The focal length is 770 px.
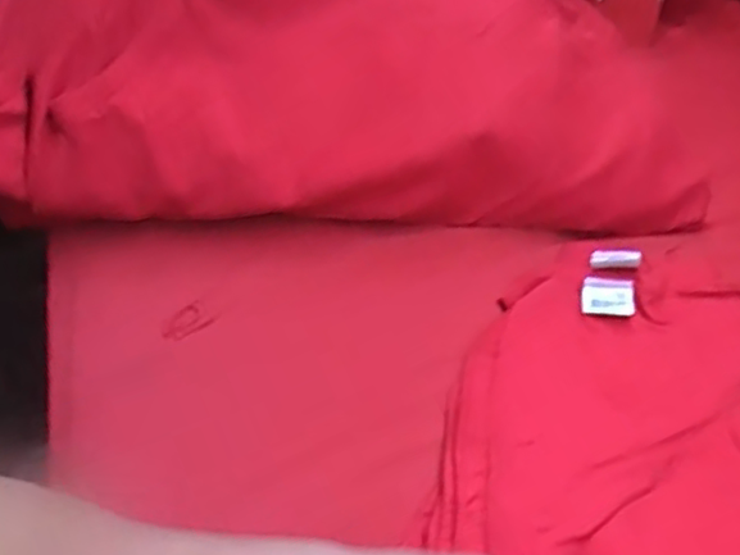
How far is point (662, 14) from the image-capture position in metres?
0.71

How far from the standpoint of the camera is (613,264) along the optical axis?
53.5cm

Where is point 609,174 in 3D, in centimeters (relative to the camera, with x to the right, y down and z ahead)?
(17.1, -7.3, 54.3)

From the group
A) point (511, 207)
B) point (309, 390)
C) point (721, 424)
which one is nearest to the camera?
point (721, 424)

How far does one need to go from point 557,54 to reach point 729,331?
0.736 ft

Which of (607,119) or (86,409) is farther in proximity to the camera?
(607,119)

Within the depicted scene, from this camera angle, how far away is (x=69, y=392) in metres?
0.48

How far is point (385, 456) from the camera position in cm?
47.4

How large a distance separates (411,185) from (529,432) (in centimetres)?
18.9

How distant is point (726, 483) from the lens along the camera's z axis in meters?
0.42

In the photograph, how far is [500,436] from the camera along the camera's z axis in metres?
0.46

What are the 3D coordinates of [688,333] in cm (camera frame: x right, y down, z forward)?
(20.6, 3.6, 49.5)

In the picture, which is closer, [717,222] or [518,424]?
[518,424]

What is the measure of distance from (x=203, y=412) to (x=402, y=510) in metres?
0.14

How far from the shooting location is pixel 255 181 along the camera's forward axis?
0.53 metres

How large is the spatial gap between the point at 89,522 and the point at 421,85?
0.35 m

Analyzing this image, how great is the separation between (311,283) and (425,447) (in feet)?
0.45

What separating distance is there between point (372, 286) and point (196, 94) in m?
0.17

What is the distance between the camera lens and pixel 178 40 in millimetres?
519

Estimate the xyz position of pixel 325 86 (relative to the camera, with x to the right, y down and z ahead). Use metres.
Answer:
(-0.030, -0.130, 0.523)

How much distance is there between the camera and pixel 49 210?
0.52 meters

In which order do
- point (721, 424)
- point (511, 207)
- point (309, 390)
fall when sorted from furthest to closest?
point (511, 207) > point (309, 390) > point (721, 424)

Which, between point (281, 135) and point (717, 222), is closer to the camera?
point (281, 135)
